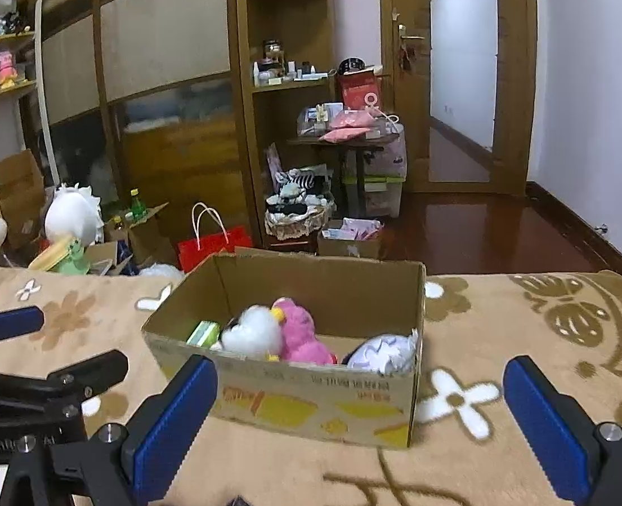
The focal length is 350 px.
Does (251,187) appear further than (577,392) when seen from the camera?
Yes

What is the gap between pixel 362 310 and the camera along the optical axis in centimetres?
37.1

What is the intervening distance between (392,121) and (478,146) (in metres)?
0.78

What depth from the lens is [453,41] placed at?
5.072 feet

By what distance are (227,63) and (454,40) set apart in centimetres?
123.7

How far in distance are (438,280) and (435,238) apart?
1154 mm

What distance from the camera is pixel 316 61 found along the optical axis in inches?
53.72

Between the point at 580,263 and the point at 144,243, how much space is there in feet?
6.03

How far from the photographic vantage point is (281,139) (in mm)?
1531

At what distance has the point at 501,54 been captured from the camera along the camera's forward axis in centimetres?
149.7

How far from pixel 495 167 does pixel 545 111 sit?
1.584 ft

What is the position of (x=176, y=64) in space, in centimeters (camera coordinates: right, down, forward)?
(-57.3, -75.7, 119.6)

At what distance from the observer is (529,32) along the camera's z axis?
138.6cm

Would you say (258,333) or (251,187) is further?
(251,187)

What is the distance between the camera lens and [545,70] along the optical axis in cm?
147.0

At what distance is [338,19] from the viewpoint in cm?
153.1

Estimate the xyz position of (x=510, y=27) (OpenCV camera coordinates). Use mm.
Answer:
(1057, -1281, 1403)

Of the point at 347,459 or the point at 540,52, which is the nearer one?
the point at 347,459

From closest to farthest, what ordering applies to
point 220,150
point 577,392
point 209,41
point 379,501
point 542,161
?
point 379,501
point 577,392
point 209,41
point 220,150
point 542,161

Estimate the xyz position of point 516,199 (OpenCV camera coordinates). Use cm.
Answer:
(127.4, -34.8, 189.1)

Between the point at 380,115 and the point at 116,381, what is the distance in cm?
128.2

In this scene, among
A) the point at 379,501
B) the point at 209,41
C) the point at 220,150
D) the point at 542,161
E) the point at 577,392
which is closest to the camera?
the point at 379,501

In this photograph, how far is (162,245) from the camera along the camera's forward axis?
4.424ft
